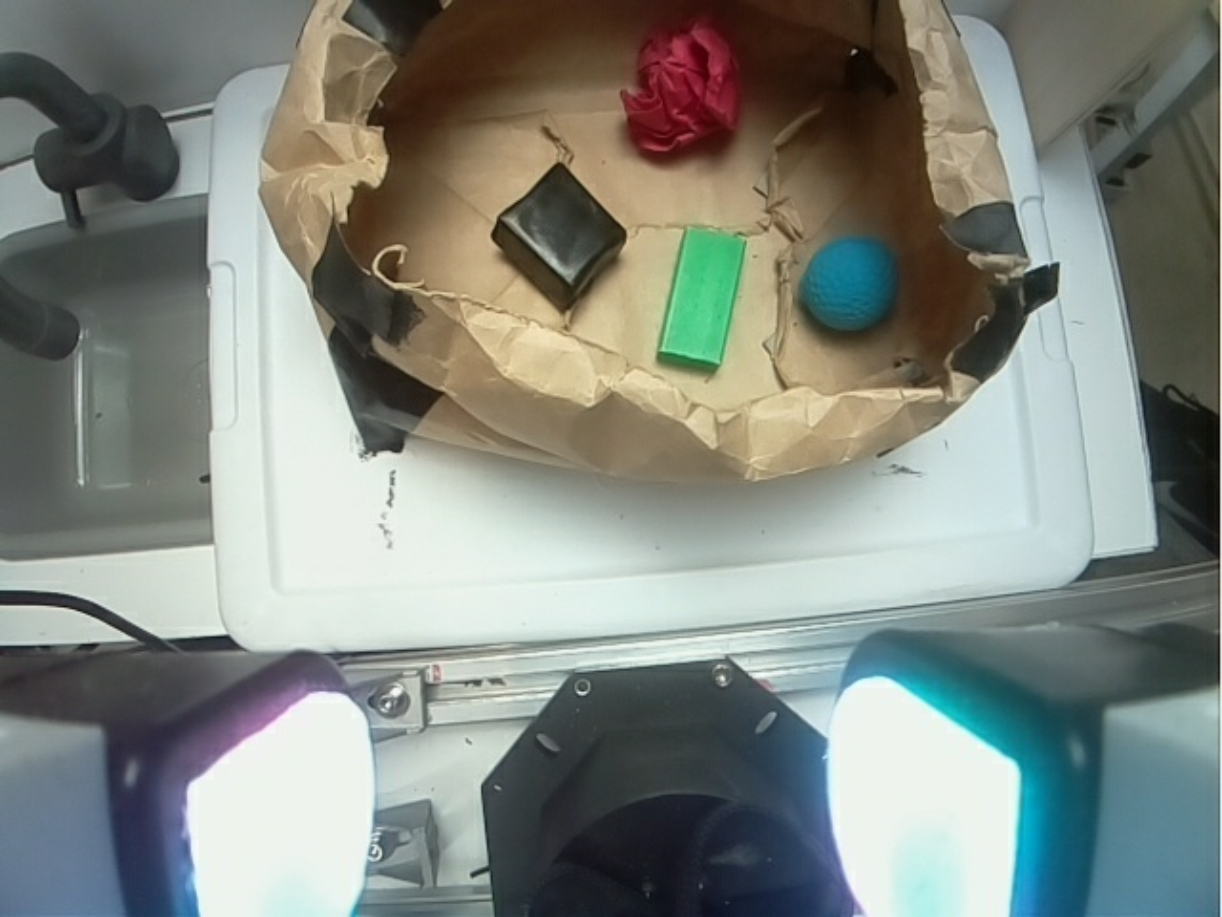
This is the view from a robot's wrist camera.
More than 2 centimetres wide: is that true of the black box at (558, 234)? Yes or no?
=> yes
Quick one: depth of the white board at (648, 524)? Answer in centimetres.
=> It's 29.5 centimetres away.
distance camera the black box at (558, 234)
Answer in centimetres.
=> About 28.5 centimetres from the camera.
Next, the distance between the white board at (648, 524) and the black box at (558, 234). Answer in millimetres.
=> Looks like 139 millimetres.
